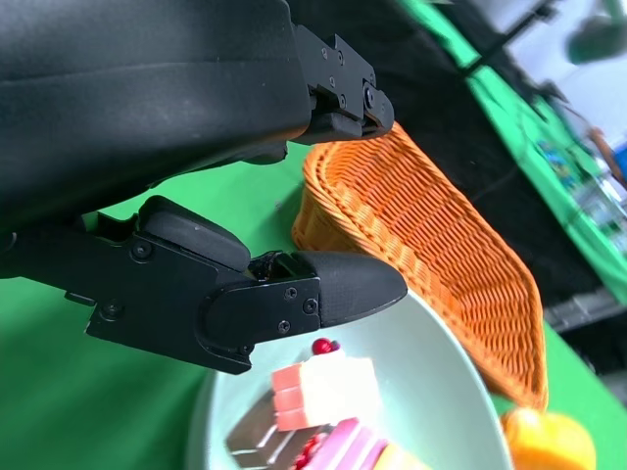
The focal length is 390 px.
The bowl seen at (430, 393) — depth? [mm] 278
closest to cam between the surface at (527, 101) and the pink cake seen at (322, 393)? pink cake seen at (322, 393)
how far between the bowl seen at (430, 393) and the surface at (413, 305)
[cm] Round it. 7
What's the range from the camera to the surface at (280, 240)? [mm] 347
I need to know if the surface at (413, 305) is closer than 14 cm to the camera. no
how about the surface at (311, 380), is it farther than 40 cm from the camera no
